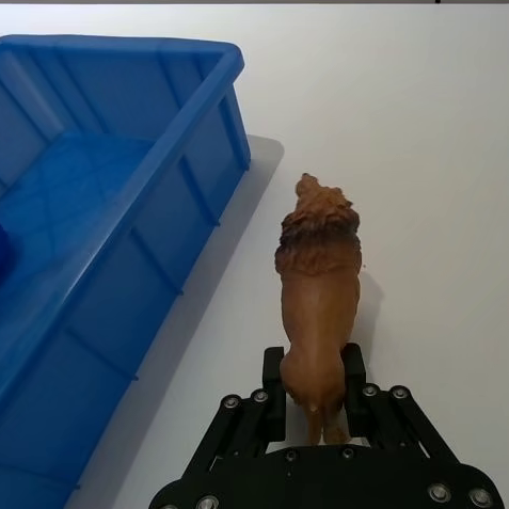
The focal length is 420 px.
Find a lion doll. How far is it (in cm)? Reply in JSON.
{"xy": [317, 286], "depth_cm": 16.1}
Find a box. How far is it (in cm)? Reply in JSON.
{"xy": [121, 45], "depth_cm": 23.9}
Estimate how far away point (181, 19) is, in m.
0.401
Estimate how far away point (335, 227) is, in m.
0.161
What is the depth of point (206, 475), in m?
0.106
